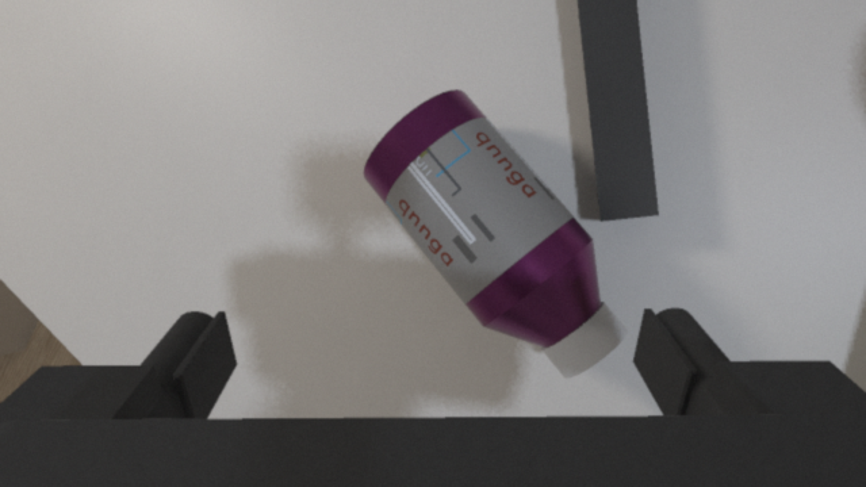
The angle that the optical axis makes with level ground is 71 degrees.
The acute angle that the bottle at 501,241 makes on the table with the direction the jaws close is 50 degrees.
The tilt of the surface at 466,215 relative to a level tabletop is 2 degrees.
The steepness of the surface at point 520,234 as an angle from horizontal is 24 degrees.
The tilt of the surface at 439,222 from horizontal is 18 degrees.
